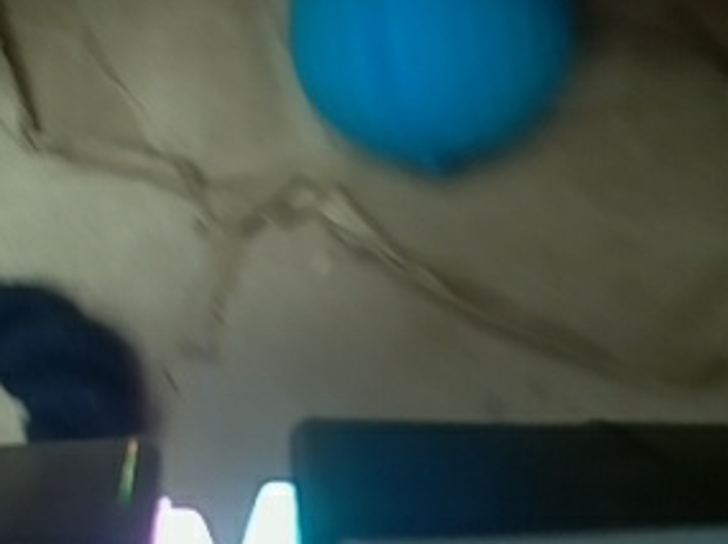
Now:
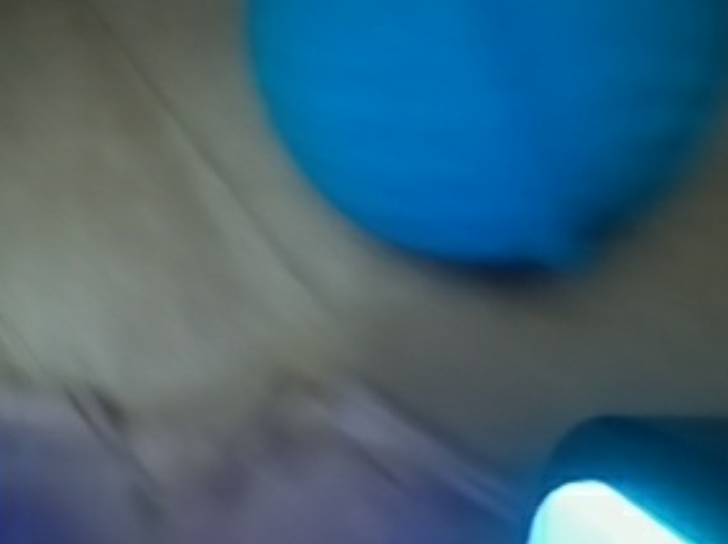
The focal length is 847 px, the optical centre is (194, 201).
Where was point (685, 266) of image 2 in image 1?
[544, 166]
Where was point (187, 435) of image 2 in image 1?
[237, 198]
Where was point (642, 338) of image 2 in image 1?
[505, 200]
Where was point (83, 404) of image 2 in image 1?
[183, 171]
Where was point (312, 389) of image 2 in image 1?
[313, 188]
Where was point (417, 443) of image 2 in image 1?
[363, 229]
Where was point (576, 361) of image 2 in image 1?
[463, 205]
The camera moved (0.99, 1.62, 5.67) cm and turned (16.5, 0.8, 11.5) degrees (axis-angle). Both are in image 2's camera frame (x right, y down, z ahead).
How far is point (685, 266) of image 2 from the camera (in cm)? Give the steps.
In image 1: (544, 166)
Lens distortion: too large to triangulate
Estimated depth ~ 8.1 cm
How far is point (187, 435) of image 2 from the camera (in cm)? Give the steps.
In image 1: (237, 198)
Lens distortion: small
Without the rotation = (237, 198) rotated by (-16.5, -0.8, -11.5) degrees = (250, 439)
Parallax in x = 250 - 187 = 63 px
Pixels from centre = 250 - 194 = 56 px
Depth = (focal length * move right - pixels from centre * move ahead) / parallax = (847 * 0.99 - 56 * 5.67) / 63 = (838.53 - 317.52) / 63 = 521.01 / 63 = 8.3 cm
